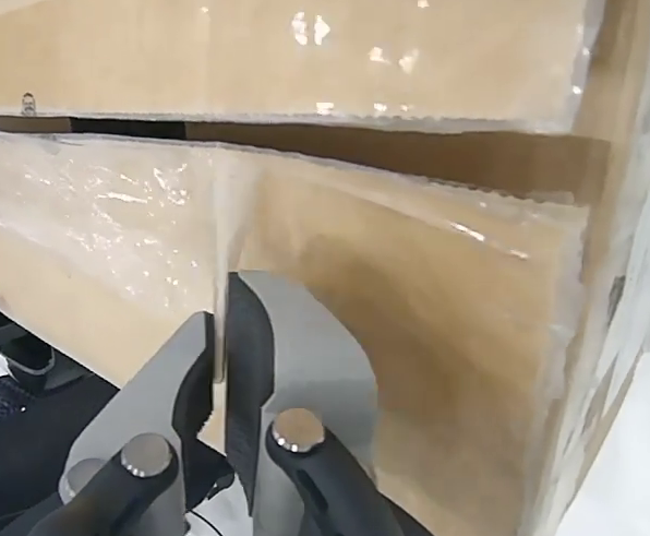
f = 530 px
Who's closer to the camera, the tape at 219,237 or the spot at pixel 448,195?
spot at pixel 448,195
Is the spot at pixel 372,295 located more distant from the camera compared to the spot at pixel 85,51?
no
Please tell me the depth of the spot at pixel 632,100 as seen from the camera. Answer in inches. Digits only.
3.2
